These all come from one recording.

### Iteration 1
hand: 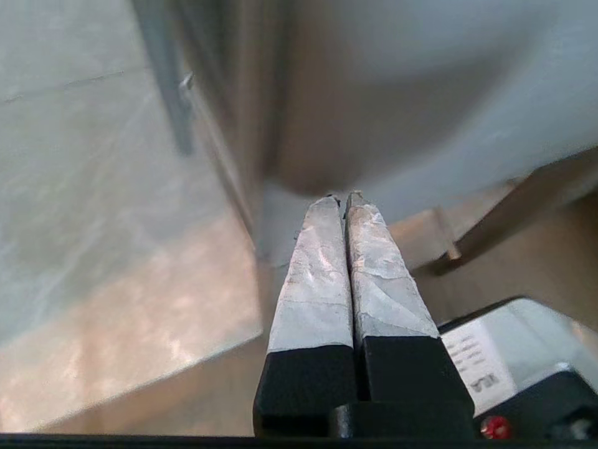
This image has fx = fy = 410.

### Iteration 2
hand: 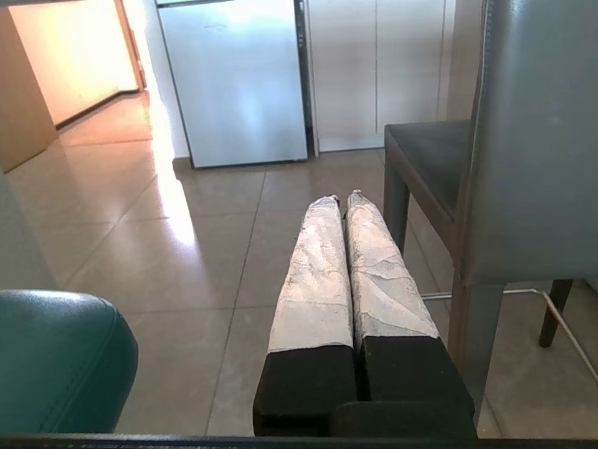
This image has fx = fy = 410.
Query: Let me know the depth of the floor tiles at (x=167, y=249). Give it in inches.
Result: In camera coordinates, the floor tiles at (x=167, y=249) has a depth of 61.4in.
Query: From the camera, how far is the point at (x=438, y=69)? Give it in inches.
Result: Seen from the camera, the point at (x=438, y=69) lies at a depth of 77.0in.
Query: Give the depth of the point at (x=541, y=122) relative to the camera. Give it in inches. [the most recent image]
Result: Seen from the camera, the point at (x=541, y=122) lies at a depth of 12.1in.
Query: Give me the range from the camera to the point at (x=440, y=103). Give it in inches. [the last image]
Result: The point at (x=440, y=103) is at a depth of 79.9in.
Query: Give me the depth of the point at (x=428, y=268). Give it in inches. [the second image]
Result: Measured from the camera, the point at (x=428, y=268) is 51.6in away.
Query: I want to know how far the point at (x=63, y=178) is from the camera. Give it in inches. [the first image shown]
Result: The depth of the point at (x=63, y=178) is 30.9in.
